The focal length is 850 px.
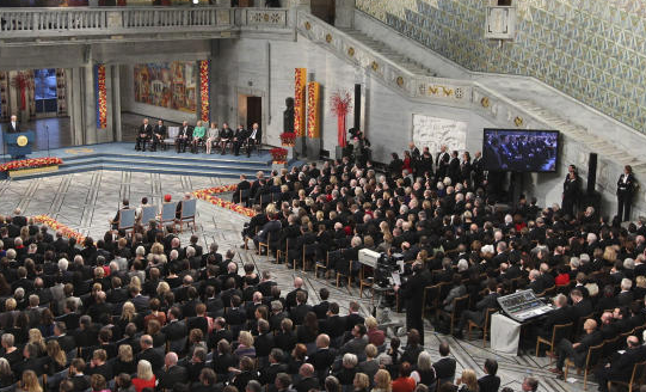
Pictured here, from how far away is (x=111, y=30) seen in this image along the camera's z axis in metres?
26.4

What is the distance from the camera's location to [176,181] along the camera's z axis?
24157mm

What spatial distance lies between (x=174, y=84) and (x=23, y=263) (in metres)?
21.3

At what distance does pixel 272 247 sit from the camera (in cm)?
1709

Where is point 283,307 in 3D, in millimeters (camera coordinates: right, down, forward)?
(-548, 1555, 11943)

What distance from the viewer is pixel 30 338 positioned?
10.2 meters

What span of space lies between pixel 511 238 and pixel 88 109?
16.7m

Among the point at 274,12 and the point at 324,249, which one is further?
the point at 274,12

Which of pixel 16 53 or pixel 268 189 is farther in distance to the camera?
pixel 16 53

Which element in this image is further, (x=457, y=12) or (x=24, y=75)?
(x=24, y=75)

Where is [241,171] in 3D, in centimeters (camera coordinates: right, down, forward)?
(-237, -72, 2493)

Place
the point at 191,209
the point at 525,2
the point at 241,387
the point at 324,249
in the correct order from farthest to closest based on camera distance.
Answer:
the point at 525,2, the point at 191,209, the point at 324,249, the point at 241,387

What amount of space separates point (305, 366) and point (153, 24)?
20114 millimetres

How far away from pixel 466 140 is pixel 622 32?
477 centimetres

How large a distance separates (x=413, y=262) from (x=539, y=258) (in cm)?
216

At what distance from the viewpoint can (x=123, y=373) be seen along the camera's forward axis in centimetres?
934

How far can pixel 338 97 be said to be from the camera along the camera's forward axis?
85.1ft

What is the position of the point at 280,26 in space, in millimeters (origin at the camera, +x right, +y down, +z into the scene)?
(-1393, -5487, 27466)

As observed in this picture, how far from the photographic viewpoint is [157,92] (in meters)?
35.3

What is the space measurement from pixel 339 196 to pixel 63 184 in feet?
29.2

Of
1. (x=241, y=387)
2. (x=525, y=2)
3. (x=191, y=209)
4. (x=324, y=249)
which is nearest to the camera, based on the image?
(x=241, y=387)

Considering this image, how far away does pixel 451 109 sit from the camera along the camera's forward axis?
22777 millimetres

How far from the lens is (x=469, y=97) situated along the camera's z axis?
22.2 metres
